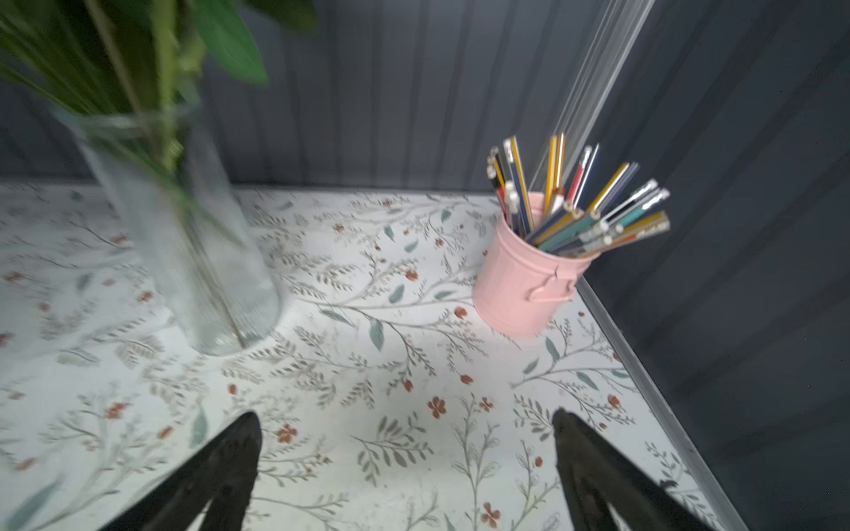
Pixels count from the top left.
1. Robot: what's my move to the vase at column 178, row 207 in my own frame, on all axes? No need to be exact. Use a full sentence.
Measured from the fingertips in the gripper frame, the vase lies 16cm left, 3cm up and 13cm forward.
